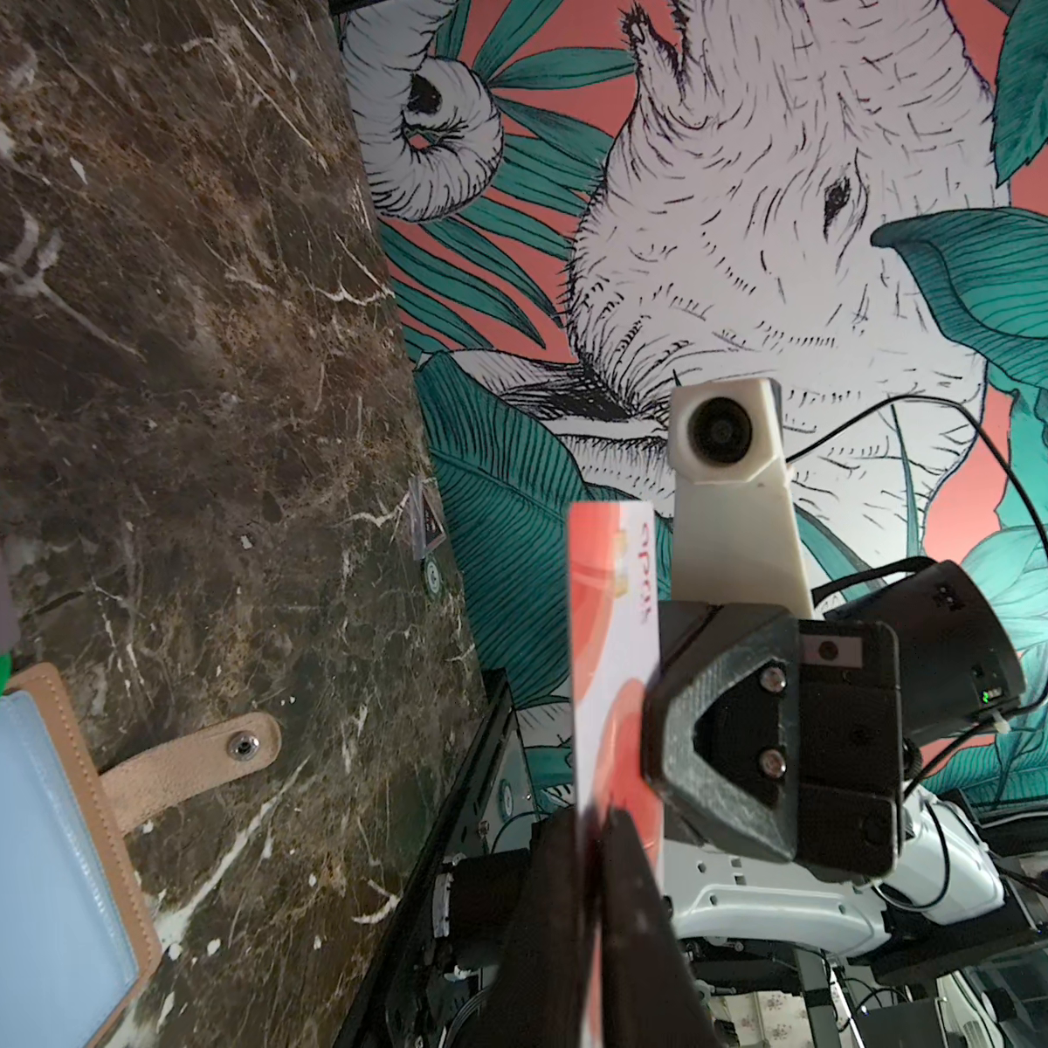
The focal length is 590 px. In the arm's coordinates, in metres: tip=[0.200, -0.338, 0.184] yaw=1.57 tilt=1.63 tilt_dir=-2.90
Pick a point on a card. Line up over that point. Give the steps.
Card: at (611, 618)
Spot straight below the gripper: left of the picture
Error right in the picture ≈ -0.035 m (measured parallel to the ground, though from here the point appears right of the landing spot)
Error up in the picture ≈ -0.004 m
Picture right, in the arm's axes = (cos(yaw), sin(yaw)) = (cos(1.57), sin(1.57)) = (0.001, 1.000)
Picture up, in the arm's axes = (-sin(yaw), cos(yaw)) = (-1.000, 0.001)
Move = error right × picture right + error up × picture up = -0.035 × (0.001, 1.000) + (-0.004) × (-1.000, 0.001) = (0.004, -0.035) m
New position = tip + move = (0.200, -0.338) + (0.004, -0.035) = (0.204, -0.373) m
Distance to move = √(0.004² + (-0.035)²) = 0.035 m
Lined up before the move (within 0.02 m)? 0.035 ≥ 0.02, so no
